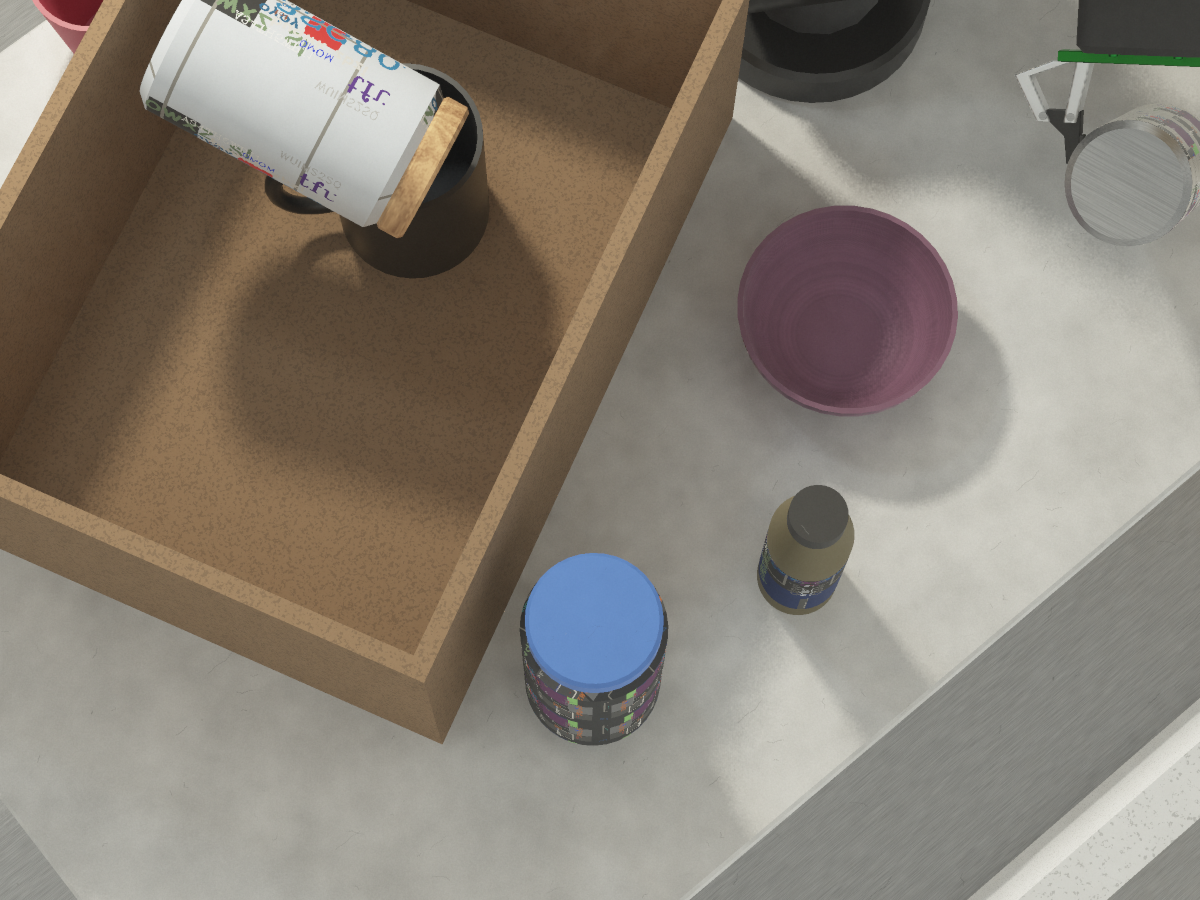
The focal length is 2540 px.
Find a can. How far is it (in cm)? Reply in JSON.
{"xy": [1136, 175], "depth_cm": 131.9}
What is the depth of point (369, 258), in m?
1.429
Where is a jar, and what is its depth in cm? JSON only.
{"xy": [304, 106], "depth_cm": 125.9}
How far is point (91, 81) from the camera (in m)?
1.304
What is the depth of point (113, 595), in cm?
137.5
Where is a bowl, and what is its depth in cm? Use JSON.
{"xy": [847, 310], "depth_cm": 143.4}
